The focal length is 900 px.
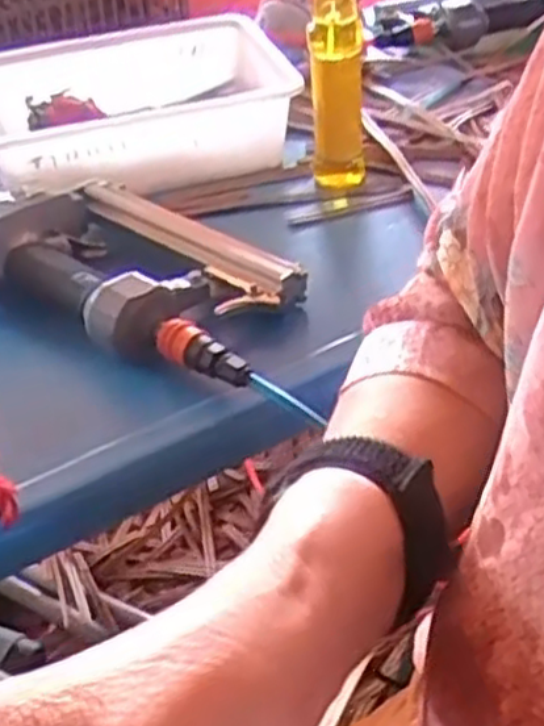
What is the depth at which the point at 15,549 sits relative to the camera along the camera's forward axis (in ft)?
1.63

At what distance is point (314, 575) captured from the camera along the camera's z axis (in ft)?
0.80

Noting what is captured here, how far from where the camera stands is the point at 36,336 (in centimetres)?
62.6

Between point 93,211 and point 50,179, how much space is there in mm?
57

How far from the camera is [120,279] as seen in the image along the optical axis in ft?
1.92

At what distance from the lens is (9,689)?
8.72 inches

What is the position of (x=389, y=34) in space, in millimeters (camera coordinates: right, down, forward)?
(136, -378, 1031)

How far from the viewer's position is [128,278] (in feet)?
1.93

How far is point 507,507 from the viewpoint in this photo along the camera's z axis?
0.25 meters

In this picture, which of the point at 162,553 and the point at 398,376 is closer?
the point at 398,376

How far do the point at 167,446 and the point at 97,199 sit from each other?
269 millimetres

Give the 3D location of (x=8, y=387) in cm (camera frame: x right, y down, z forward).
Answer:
(-18.2, 1.7, 63.7)

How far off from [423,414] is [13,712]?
0.16m

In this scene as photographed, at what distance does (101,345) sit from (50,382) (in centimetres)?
5.7

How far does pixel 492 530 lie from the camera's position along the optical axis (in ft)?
0.83

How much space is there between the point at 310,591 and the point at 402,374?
0.11 meters

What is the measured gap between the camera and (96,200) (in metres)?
0.71

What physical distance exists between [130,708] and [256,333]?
41.5 cm

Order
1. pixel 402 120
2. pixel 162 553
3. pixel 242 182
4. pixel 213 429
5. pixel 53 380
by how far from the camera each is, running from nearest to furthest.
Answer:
pixel 213 429
pixel 53 380
pixel 242 182
pixel 402 120
pixel 162 553

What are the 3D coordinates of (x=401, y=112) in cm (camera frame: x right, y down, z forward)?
(12.9, -24.9, 88.8)

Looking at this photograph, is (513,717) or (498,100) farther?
(498,100)

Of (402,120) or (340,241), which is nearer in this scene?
(340,241)

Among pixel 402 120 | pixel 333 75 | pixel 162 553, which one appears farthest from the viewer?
pixel 162 553
